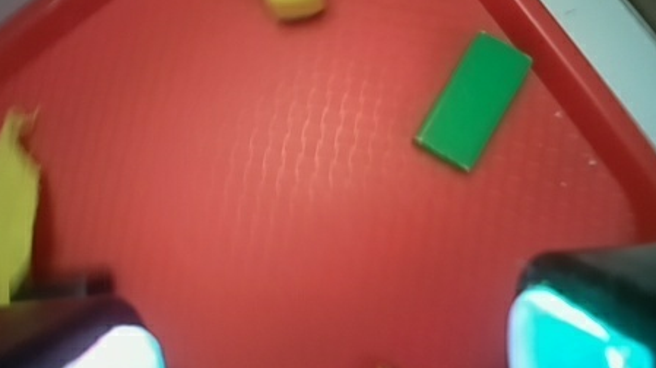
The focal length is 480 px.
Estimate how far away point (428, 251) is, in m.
0.231
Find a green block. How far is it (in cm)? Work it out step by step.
Position in the image: (462, 120)
Edge pixels: (441, 156), (507, 44)
Span in pixels = sqrt((507 - 441)**2 + (156 - 44)**2) = 130 px
Physical span ~ 6.3 cm
Distance from the camera = focal length * physical span / span in pixels = 480 * 6.3 / 130 = 23.3 cm
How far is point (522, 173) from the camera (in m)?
0.233
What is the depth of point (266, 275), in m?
0.234
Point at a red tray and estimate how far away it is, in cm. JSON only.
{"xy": [228, 156], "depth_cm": 24.2}
